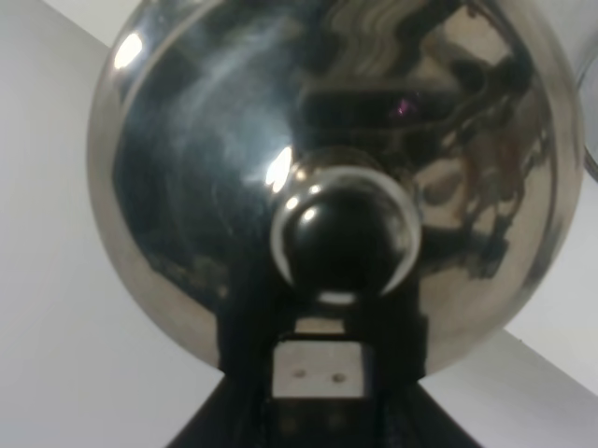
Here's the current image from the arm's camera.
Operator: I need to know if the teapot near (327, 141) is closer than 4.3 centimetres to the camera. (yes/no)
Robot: No
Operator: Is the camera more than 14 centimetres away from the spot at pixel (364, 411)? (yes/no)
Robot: No
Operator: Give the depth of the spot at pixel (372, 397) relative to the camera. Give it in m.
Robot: 0.094 metres
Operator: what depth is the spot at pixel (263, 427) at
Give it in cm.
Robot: 8.6 centimetres
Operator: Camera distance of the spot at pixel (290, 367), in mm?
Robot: 101 millimetres
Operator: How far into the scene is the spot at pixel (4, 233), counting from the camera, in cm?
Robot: 37.6 centimetres
